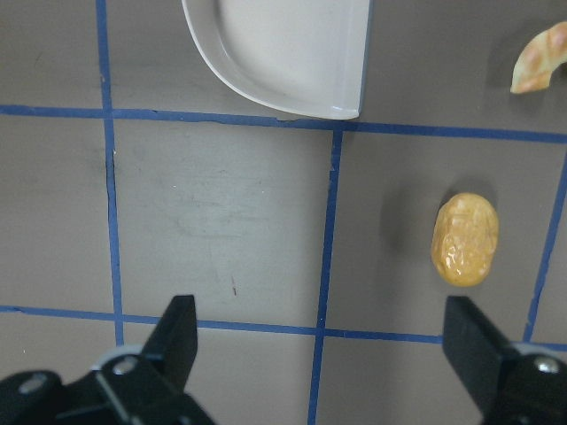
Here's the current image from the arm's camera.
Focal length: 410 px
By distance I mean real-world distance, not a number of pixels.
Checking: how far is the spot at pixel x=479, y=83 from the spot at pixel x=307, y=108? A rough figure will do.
approx 177 millimetres
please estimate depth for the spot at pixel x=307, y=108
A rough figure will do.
I'd say 408 millimetres.
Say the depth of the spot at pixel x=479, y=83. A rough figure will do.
Depth: 416 millimetres.
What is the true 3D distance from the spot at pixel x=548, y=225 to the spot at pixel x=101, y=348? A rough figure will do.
Around 516 millimetres, point to point.
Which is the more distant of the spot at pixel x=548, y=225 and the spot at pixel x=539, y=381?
The spot at pixel x=548, y=225 is the farther one.
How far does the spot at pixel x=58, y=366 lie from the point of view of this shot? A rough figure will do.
Looks like 473 millimetres.
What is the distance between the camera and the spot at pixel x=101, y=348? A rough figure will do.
468 millimetres or so.
